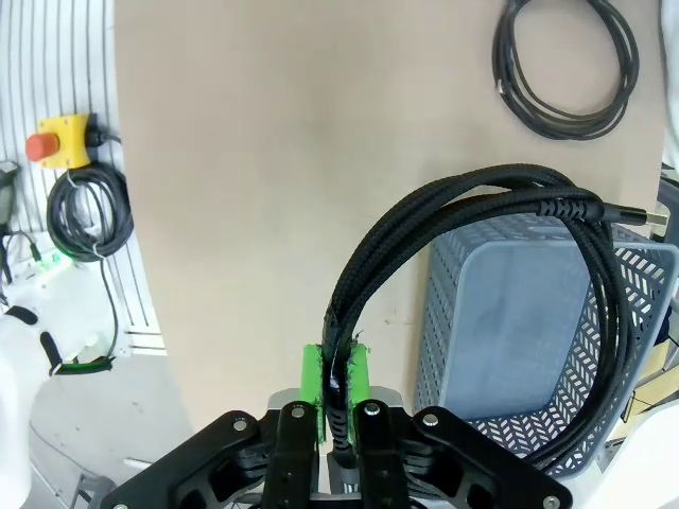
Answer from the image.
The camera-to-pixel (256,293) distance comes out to 394 mm.
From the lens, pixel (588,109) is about 311 mm away.
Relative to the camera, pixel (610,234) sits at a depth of 132 mm.
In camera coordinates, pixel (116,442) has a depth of 1740 mm.
